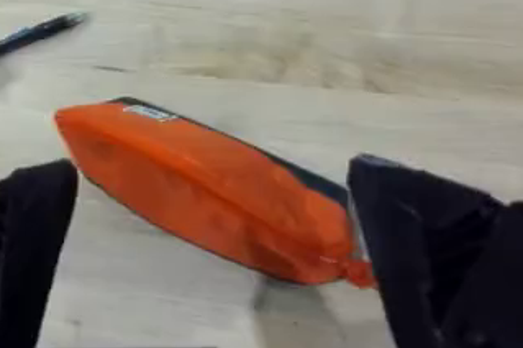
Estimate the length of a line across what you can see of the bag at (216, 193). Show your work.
Real size ≈ 8.3 cm
Endpoints: (194, 245), (240, 140)
Size in the image = sqrt((240 - 194)^2 + (245 - 140)^2) = 115 px
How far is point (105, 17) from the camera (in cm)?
53.9
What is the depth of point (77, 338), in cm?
46.4
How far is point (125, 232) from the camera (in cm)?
47.8
